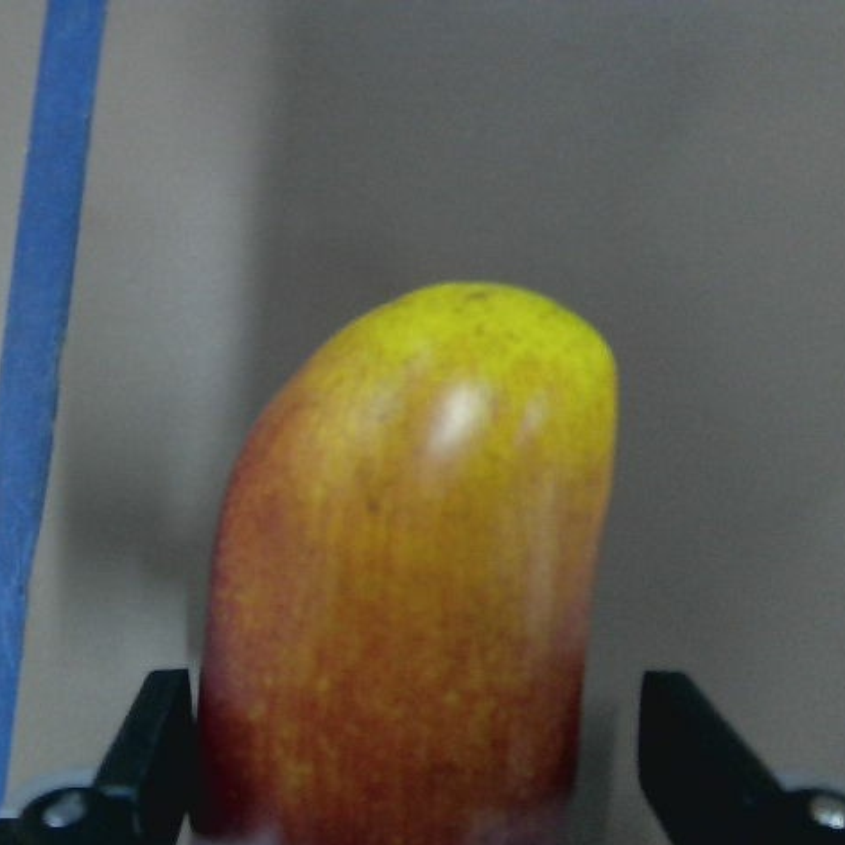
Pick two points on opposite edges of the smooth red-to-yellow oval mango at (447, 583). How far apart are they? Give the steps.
Real size: about 5.5 cm
Edges: (216, 554), (588, 601)
Apparent size = sqrt((588 - 216)^2 + (601 - 554)^2) = 375 px
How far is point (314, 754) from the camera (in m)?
0.115
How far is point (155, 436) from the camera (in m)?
0.158
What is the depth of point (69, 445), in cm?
15.8
